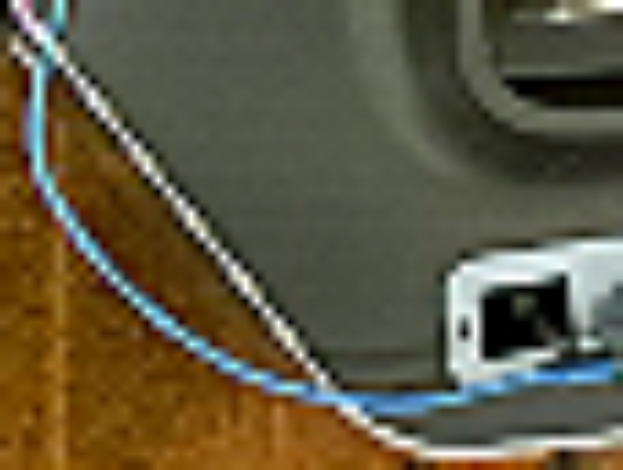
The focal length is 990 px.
quick q: the point at column 71, row 16 farther from cam than the point at column 191, row 420? Answer in JSON.
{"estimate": false}
Give me the range from the camera to the point at column 103, row 453. Measure in centimetres. Answer in JSON.
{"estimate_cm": 73.0}
Quick check: how far is the point at column 49, row 49 from the point at column 103, row 453? Measure in centimetres. Answer in JSON.
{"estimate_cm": 45.1}
distance from the point at column 71, row 16 to the point at column 519, row 289? Measure in centimetres. Answer in JSON.
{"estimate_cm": 20.0}
